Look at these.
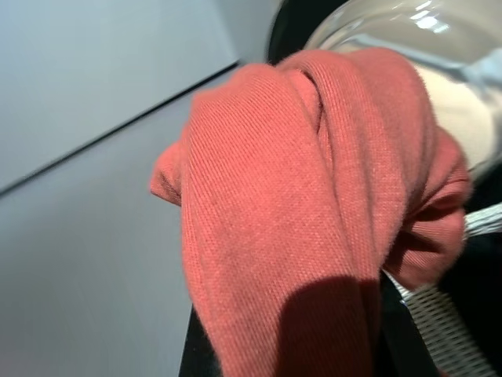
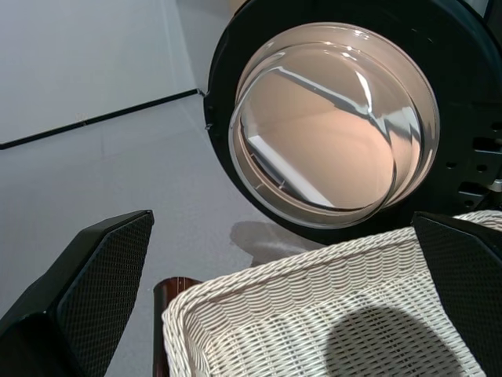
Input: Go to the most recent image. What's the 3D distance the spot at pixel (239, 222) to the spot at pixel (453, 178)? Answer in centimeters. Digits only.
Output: 58.5
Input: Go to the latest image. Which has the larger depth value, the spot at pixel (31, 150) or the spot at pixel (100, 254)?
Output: spot at pixel (31, 150)
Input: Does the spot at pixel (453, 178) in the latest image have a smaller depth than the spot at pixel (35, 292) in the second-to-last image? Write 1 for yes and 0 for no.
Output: 1
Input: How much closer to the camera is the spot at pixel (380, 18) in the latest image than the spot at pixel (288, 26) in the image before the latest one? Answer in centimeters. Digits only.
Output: 7.2
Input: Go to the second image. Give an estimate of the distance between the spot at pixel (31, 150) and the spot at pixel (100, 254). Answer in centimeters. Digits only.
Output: 163.5
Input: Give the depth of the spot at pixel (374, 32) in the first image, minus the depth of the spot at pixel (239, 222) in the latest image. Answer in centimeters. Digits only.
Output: -56.9
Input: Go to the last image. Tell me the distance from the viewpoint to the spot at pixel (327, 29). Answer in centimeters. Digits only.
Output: 32.9
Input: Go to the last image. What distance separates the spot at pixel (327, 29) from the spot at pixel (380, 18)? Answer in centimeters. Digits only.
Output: 5.4
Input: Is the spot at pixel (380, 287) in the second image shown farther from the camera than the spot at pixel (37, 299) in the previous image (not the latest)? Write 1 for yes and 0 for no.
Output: 0
